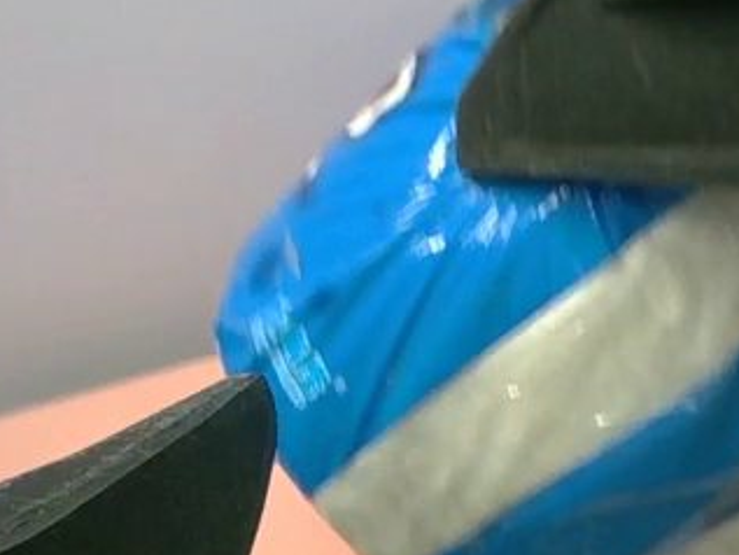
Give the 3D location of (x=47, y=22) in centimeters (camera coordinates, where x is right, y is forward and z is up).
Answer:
(-11.9, 41.8, 9.7)

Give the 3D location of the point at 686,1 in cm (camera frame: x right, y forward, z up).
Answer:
(3.8, 11.6, 3.3)

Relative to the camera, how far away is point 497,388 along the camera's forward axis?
0.15m

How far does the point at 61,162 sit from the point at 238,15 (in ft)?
0.30

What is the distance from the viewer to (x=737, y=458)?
14.3 cm

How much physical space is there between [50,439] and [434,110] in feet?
0.81

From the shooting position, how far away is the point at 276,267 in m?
0.18

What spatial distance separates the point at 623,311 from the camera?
0.454 ft

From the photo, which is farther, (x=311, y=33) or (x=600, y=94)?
(x=311, y=33)

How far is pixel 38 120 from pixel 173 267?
0.08m

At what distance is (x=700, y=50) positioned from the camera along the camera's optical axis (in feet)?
0.38

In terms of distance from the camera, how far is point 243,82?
1.470 ft

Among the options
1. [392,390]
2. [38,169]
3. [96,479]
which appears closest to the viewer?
[96,479]

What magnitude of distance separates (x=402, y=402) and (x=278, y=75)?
316 millimetres

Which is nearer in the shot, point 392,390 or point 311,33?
point 392,390

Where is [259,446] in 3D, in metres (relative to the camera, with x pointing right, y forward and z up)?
(-0.015, 0.151, -0.024)

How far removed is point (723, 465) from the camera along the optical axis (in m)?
0.14

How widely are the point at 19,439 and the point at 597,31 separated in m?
0.30

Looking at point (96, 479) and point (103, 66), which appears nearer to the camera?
point (96, 479)

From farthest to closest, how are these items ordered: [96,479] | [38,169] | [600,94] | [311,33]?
[311,33]
[38,169]
[600,94]
[96,479]

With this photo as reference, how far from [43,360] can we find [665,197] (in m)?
0.35

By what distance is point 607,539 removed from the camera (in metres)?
0.16

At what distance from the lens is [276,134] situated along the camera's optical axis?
0.46 m
